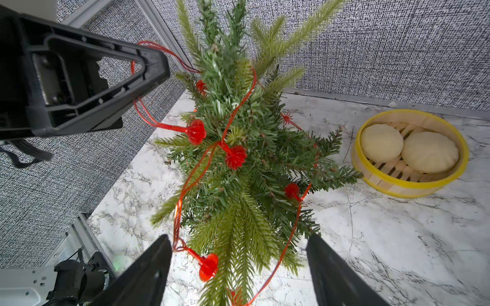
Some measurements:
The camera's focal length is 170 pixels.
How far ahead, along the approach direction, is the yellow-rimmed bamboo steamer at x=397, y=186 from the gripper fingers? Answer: 194mm
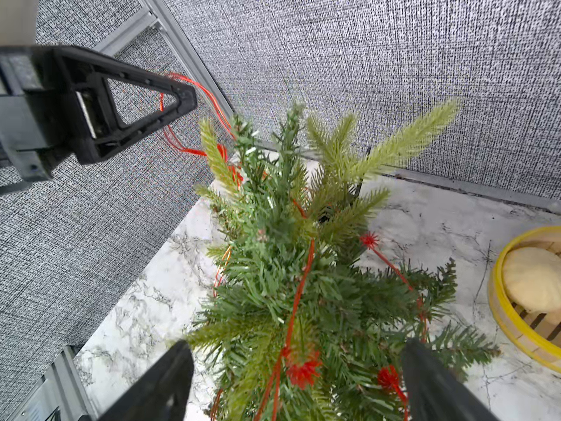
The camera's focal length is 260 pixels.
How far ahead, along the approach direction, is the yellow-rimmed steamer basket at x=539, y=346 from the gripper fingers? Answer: 145mm
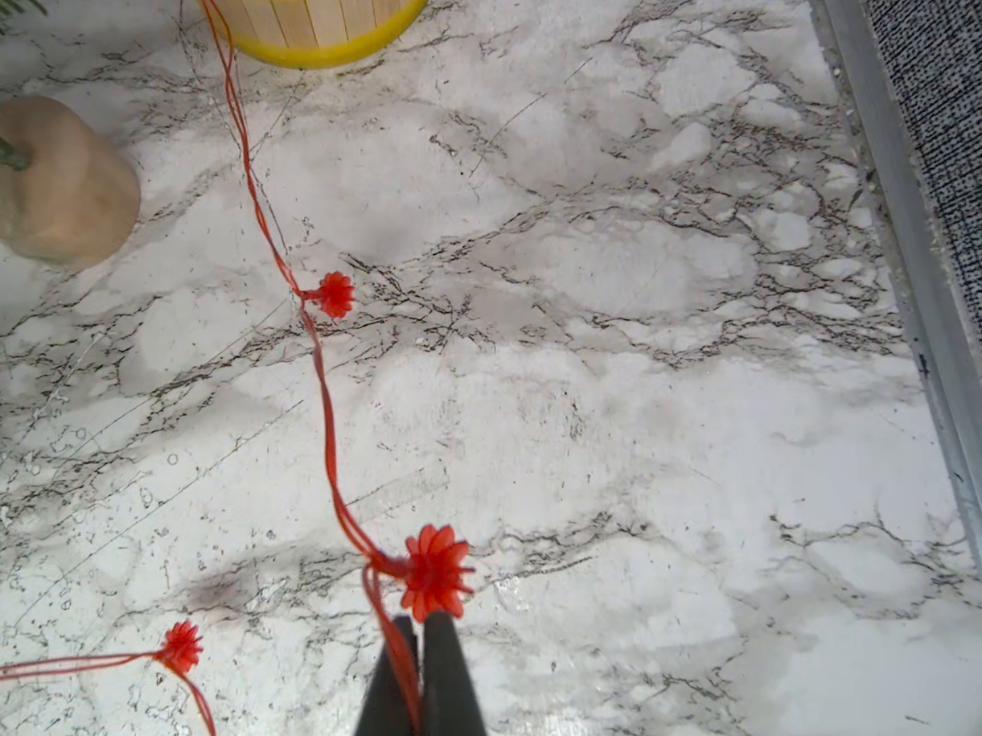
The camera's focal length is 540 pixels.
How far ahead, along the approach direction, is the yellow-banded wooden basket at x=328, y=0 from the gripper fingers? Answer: 268mm
